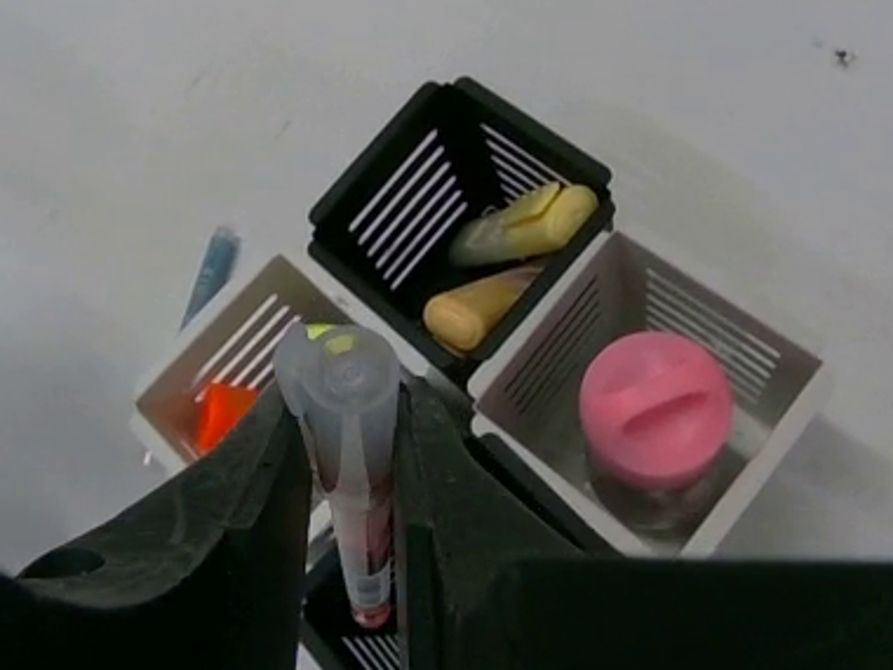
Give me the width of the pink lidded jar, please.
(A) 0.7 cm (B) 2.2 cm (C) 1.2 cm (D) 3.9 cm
D
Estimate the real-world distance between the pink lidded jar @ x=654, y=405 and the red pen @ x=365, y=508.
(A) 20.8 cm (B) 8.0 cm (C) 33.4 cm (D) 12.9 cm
D
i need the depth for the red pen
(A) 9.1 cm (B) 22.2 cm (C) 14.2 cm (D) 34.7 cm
C
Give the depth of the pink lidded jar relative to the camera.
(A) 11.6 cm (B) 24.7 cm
B
